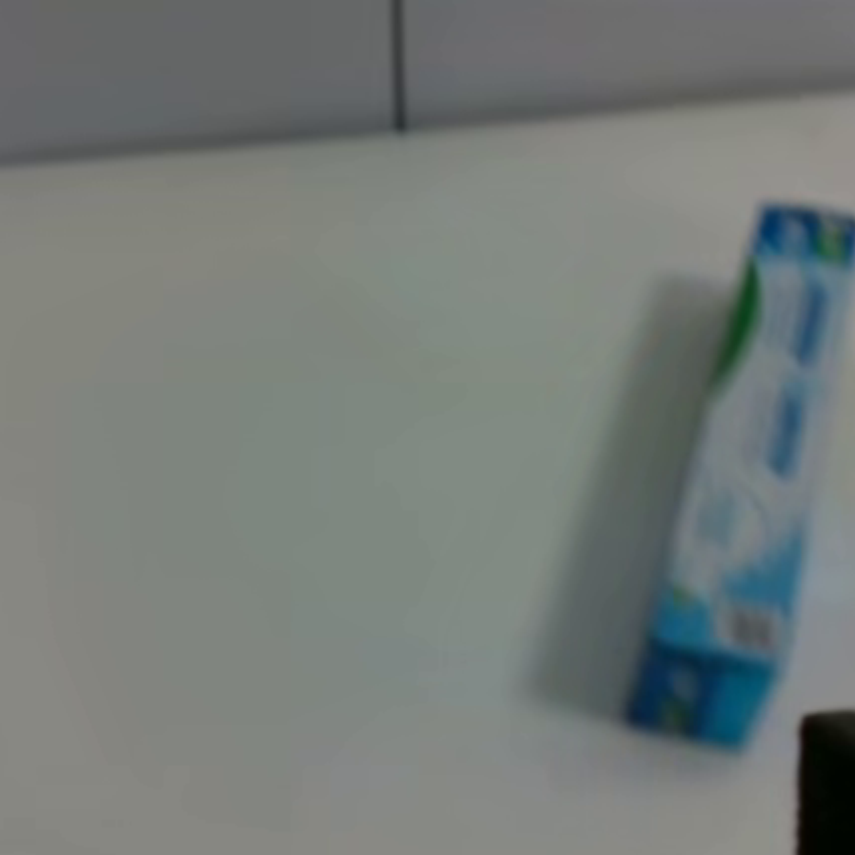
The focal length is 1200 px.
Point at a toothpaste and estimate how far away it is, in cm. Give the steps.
Pixel: (746, 473)
Edges: (689, 460), (814, 486)
Span in pixels = √((814 - 689)² + (486 - 460)²) = 128 px
Actual span ≈ 4.1 cm
Distance from the camera = focal length × actual span / span in pixels = 1200 × 4.1 / 128 = 38.4 cm
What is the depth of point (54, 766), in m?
0.404
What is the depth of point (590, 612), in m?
0.438
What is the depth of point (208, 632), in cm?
43.7
